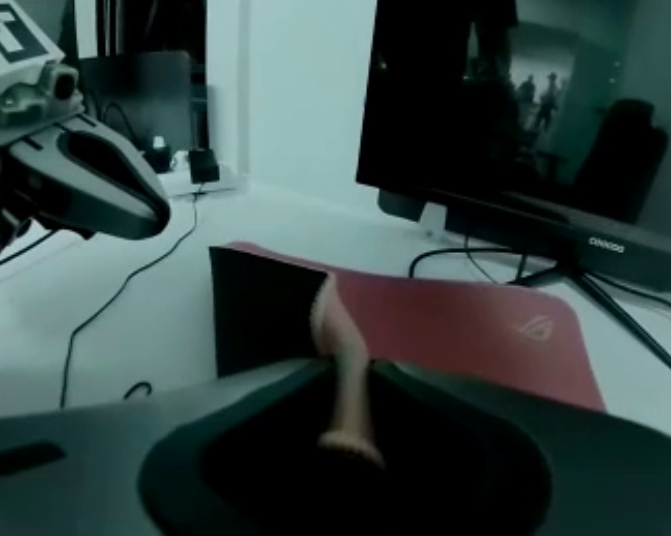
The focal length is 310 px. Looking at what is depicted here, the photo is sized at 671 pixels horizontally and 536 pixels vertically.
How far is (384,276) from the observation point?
394 mm

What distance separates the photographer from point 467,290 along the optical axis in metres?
0.36

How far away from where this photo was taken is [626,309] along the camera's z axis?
335 millimetres

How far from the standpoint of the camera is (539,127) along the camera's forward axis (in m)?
0.25

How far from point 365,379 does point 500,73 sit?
30.4 centimetres

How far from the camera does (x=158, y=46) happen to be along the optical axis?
1032 millimetres

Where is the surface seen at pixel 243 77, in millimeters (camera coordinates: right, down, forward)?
(-206, -400, 583)

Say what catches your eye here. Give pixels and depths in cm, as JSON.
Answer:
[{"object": "red mat", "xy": [491, 334], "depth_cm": 31.6}]

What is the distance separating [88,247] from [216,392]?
0.46 m

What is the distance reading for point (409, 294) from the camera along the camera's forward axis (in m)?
0.36

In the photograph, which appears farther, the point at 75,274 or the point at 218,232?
the point at 218,232

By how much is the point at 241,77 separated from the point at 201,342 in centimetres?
55.8

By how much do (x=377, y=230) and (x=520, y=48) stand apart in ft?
1.08

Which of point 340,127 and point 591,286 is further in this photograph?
point 340,127

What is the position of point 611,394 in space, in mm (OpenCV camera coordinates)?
(278, 143, 251)

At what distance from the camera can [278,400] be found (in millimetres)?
83

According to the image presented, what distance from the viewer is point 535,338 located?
1.008ft

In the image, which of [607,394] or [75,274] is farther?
[75,274]
